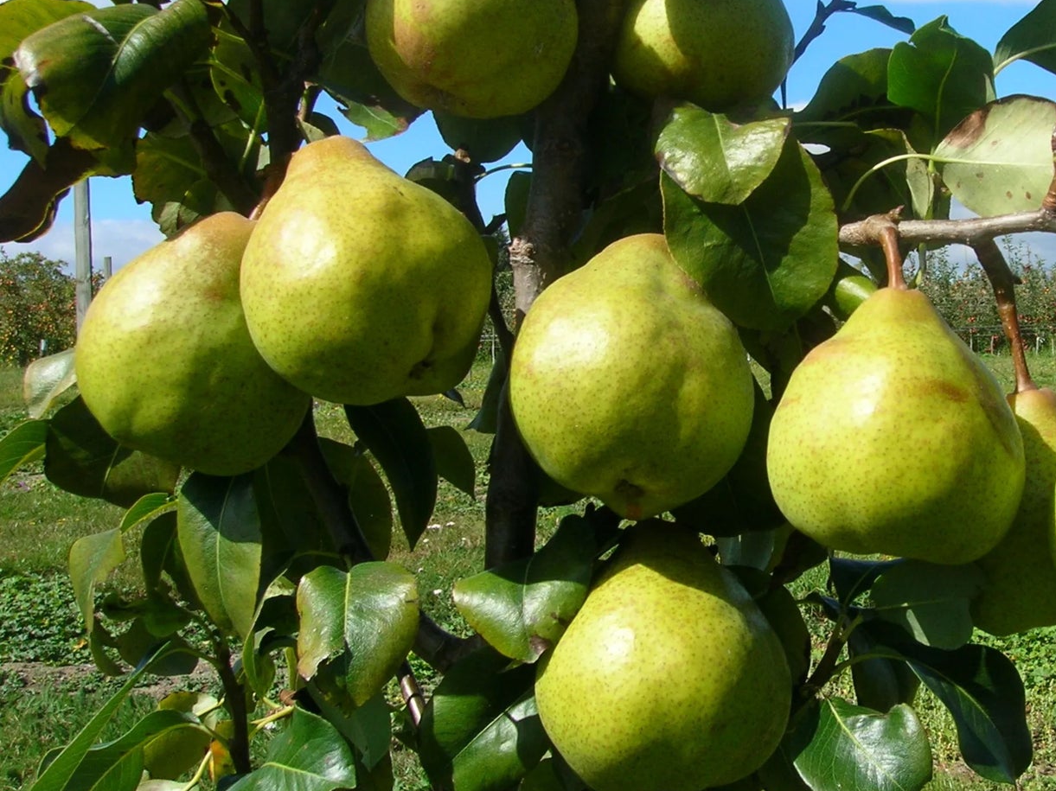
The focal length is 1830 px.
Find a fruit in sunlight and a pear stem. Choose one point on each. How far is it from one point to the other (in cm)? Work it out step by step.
Fruit in sunlight: pixel (631, 381), depth ≈ 53.4 cm
Pear stem: pixel (1006, 308), depth ≈ 59.7 cm
Gap in the image plane ≈ 12.4 cm
Depth gap = 59.7 - 53.4 = 6.3 cm
Distance = √(gap in the image plane² + depth gap²) = √(12.4² + 6.3²) = 13.9 cm
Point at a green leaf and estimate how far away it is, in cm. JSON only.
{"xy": [70, 767], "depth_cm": 62.4}
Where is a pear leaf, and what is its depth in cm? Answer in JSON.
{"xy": [110, 65], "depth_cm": 55.5}
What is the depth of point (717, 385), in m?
0.543
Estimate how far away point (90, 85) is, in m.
0.553
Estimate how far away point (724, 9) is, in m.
0.601
